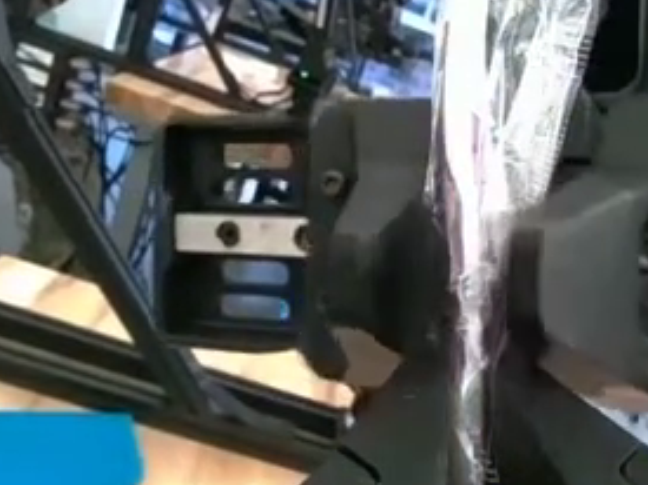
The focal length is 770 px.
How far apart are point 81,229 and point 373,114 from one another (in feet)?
1.289

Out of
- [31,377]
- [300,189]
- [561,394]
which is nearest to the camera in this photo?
[561,394]

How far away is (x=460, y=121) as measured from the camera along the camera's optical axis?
100 millimetres

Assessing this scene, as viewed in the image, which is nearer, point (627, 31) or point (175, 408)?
point (627, 31)

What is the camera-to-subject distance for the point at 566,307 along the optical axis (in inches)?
3.41

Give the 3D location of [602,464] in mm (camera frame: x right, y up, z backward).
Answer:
(26, -21, -68)

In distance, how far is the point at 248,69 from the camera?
6.009 feet

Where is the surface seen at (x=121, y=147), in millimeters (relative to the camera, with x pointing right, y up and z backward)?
(-386, 183, -1544)

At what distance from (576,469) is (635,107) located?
0.298 feet

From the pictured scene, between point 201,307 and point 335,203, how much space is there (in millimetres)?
56

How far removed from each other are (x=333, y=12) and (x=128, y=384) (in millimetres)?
1223

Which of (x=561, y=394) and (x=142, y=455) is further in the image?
(x=142, y=455)

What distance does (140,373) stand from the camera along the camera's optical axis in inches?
23.78

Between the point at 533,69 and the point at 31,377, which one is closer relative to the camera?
the point at 533,69

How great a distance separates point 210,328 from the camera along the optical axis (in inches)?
7.67

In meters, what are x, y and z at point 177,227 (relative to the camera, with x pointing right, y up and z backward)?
(-0.034, 0.004, -0.190)

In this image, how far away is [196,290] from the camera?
7.73 inches

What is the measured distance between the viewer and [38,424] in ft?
1.740

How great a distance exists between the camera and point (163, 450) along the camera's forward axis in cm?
55.1

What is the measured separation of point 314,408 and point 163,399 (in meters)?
0.119

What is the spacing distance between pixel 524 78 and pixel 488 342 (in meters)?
0.036

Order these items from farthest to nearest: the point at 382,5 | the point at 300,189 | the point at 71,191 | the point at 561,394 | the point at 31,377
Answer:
the point at 382,5
the point at 31,377
the point at 71,191
the point at 300,189
the point at 561,394

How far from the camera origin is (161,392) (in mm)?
589
